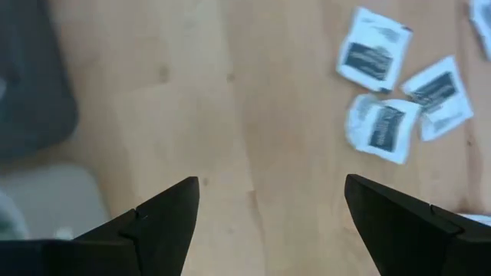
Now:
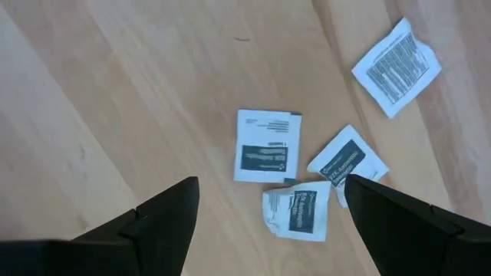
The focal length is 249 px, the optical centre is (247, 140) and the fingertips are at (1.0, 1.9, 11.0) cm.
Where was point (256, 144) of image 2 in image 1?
[365, 43]
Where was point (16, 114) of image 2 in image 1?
out of view
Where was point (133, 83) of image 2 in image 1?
out of view
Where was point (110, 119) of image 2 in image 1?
out of view
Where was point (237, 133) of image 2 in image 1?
[351, 29]
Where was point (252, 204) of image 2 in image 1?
[339, 106]
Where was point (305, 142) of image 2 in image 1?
[408, 60]
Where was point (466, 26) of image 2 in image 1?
out of view
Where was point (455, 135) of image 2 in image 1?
out of view
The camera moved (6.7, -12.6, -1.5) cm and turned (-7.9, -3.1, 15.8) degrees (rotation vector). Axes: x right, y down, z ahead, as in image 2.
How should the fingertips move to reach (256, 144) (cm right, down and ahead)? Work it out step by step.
In image 1: (365, 43)
Lens distortion: small
Corrected for the turn = (365, 43) rotated by (7.9, 3.1, -15.8) degrees = (352, -36)
Parallax in y = -36 - 144 = -180 px
Pixels from centre = -36 - 140 = -176 px
Depth = (focal length * move down - pixels from centre * move ahead) / parallax = (249 * (-12.6) - (-176) * (-1.5)) / (-180) = (-3137.4 - 264) / (-180) = -3401.4 / (-180) = 18.9 cm
Right of the camera = (x - centre x) * depth / focal length = (256 - 247) * 18.9 / 249 = 0.7 cm
Down from the camera = (y - centre y) * depth / focal length = (144 - 140) * 18.9 / 249 = 0.3 cm
From the fingertips = (right, down, depth) - fingertips = (0.7, 0.3, 18.9) - (1.0, 1.9, 11.0) = (-0.3, -1.6, 7.9) cm
Between the fingers? no
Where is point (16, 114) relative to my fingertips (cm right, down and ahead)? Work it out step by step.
In image 1: out of view, so can't triangulate
Estimated depth: about 17.3 cm
Right of the camera: about -16.3 cm
Down from the camera: about -1.8 cm
From the fingertips = (right, down, depth) - fingertips = (-16.3, -1.8, 17.3) - (1.0, 1.9, 11.0) = (-17.3, -3.7, 6.3) cm
Between the fingers? no
